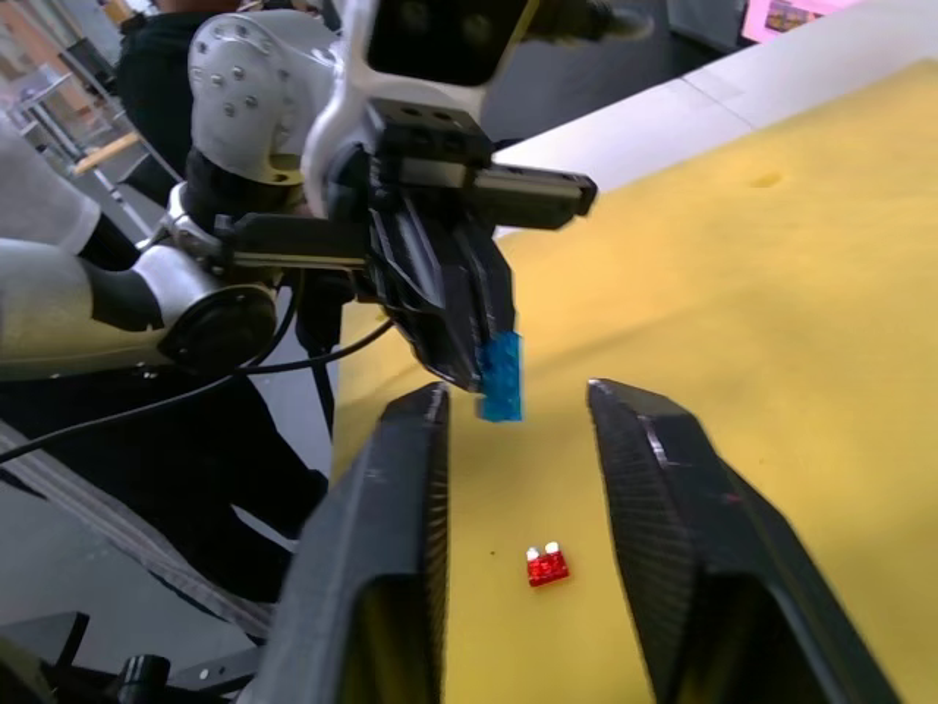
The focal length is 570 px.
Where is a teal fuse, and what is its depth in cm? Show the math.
Location: (499, 376)
Edge pixels: (501, 332), (501, 421)
Size in pixels = 421 - 332 = 89 px
Physical size ≈ 2.0 cm
Depth = focal length · physical size / size in pixels = 570 · 2.0 / 89 = 12.8 cm
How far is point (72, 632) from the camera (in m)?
0.465
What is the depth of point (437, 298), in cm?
13.0
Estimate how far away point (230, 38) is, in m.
0.229
